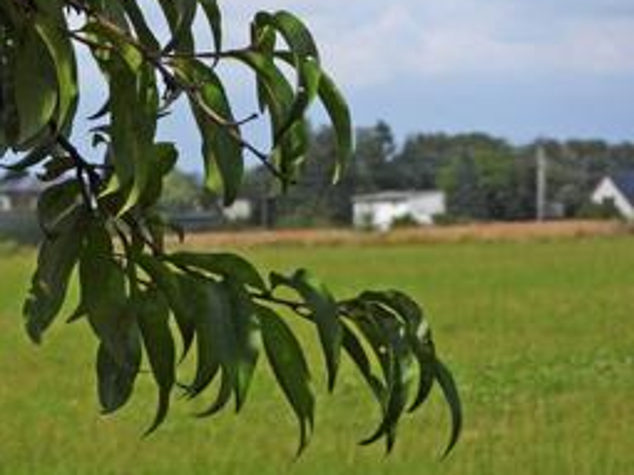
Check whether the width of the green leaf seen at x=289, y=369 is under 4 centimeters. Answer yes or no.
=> yes
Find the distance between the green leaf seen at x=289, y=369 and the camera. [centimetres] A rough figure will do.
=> 218 centimeters
